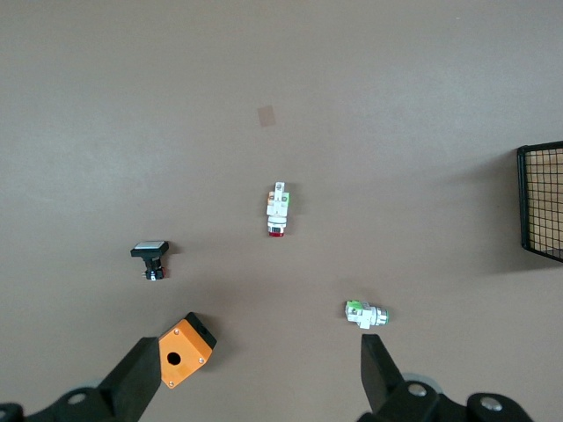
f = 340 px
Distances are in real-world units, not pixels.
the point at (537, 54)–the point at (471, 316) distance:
404mm.
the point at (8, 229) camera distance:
575mm.
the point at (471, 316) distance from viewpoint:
542mm.
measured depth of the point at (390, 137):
515mm.
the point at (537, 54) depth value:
486mm.
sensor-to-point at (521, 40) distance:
485mm.
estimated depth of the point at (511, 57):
489mm.
